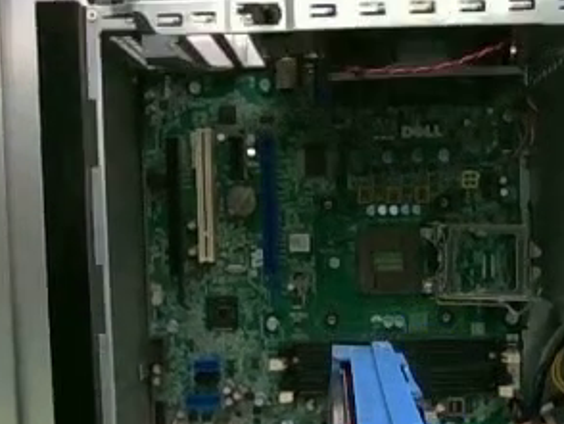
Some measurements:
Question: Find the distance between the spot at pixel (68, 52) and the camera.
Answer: 0.350 m

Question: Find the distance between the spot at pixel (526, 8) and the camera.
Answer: 0.331 m

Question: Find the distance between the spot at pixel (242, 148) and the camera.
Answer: 0.495 m

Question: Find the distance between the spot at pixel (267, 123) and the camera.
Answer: 0.496 m

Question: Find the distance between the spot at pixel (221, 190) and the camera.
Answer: 0.495 m

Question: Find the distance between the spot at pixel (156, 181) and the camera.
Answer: 0.500 m

